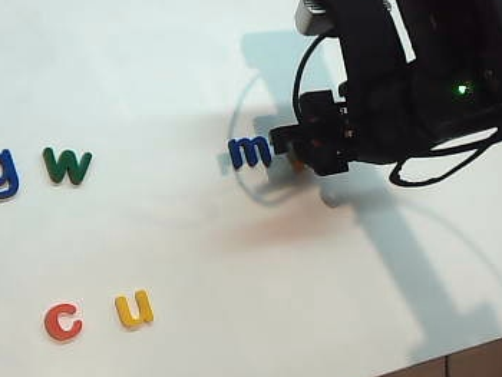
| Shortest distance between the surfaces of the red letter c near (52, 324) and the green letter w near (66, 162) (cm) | 8 |
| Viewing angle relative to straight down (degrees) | 31 |
